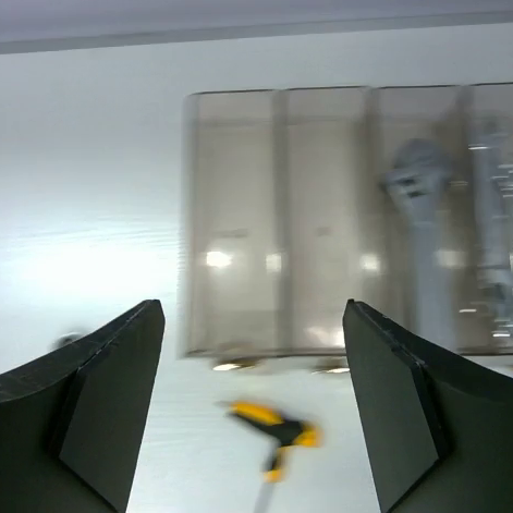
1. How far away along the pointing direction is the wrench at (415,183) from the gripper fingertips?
Close to 23.3 centimeters.
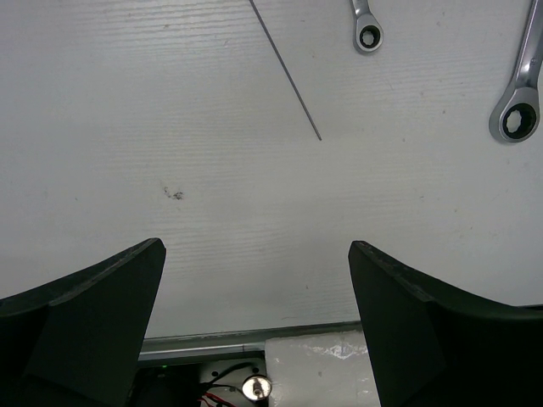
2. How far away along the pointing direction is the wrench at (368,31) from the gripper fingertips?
Close to 18.5 centimeters.
